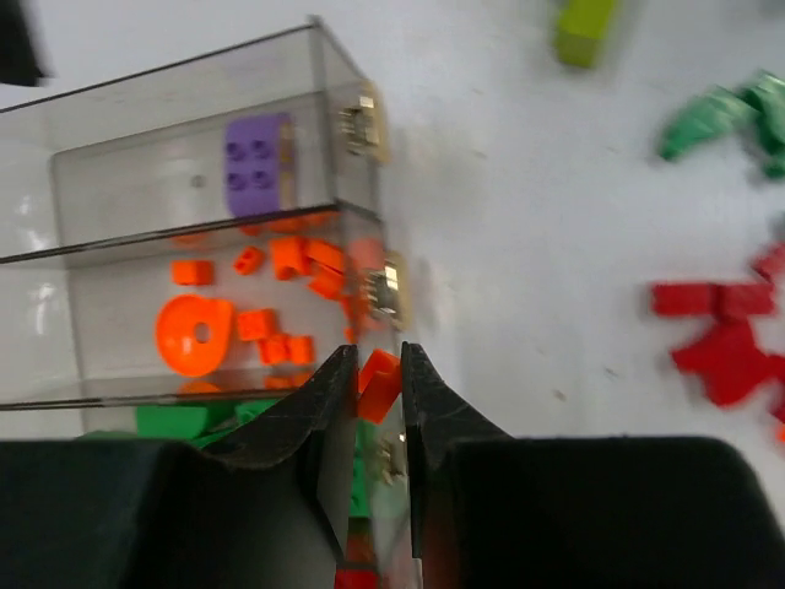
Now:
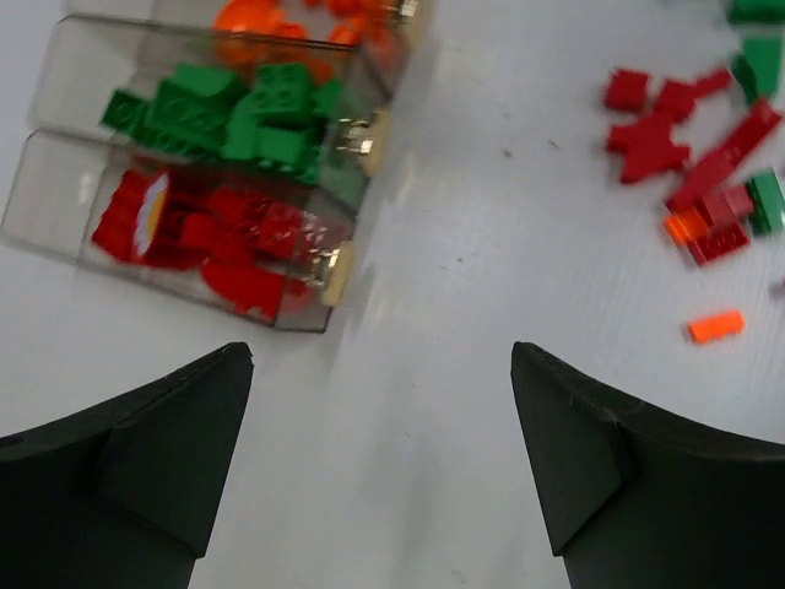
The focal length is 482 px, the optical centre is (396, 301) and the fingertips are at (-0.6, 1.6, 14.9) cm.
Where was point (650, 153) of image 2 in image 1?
[737, 369]
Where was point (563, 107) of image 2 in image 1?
[605, 325]
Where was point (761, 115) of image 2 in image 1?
out of view
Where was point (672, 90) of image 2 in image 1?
[744, 294]
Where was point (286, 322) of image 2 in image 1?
out of view
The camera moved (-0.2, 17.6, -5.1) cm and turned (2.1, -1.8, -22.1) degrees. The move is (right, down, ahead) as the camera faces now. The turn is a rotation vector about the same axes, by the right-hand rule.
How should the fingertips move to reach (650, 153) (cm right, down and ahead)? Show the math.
Same point in image 1: (737, 369)
Lens distortion: small
Corrected for the turn = (737, 369) rotated by (-2.1, 1.8, 22.1) degrees = (708, 519)
Shift in y = 519 - 153 = 366 px
Pixels from centre = 519 - 301 = 218 px
Depth = (focal length * move down - pixels from centre * move ahead) / shift = (482 * 17.6 - 218 * (-5.1)) / 366 = (8483.2 - (-1111.8)) / 366 = 9595 / 366 = 26.2 cm
Right of the camera: about 14.0 cm
Down from the camera: about -8.1 cm
From the fingertips = (right, down, depth) - fingertips = (14.0, -8.1, 26.2) - (-0.6, 1.6, 14.9) = (14.6, -9.7, 11.3) cm
Between the fingers? no
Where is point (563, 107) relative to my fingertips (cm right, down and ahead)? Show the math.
Same point in image 1: (605, 325)
Lens distortion: small
Corrected for the turn = (605, 325) rotated by (-2.1, 1.8, 22.1) degrees = (596, 424)
Shift in y = 424 - 107 = 317 px
Pixels from centre = 424 - 301 = 123 px
Depth = (focal length * move down - pixels from centre * move ahead) / shift = (482 * 17.6 - 123 * (-5.1)) / 317 = (8483.2 - (-627.3)) / 317 = 9110.5 / 317 = 28.7 cm
Right of the camera: about 10.1 cm
Down from the camera: about -11.7 cm
From the fingertips = (right, down, depth) - fingertips = (10.1, -11.7, 28.7) - (-0.6, 1.6, 14.9) = (10.7, -13.3, 13.8) cm
Between the fingers? no
